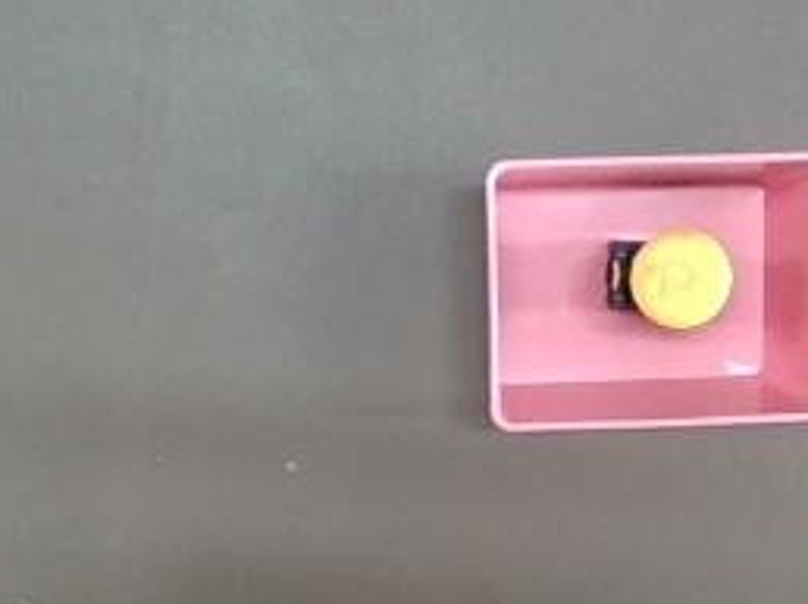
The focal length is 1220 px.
Which side of the image centre has room free of the yellow button seen at 681,280, right or left?
(1) right
(2) left
2
If this photo were rotated 90 degrees counterclockwise, would the pink bin seen at 577,364 end up nearer the bottom or top?
(1) bottom
(2) top
2
Sorting the image centre and the yellow button seen at 681,280 by x ascending, which comes first, the centre or the object?
(1) the object
(2) the centre
2
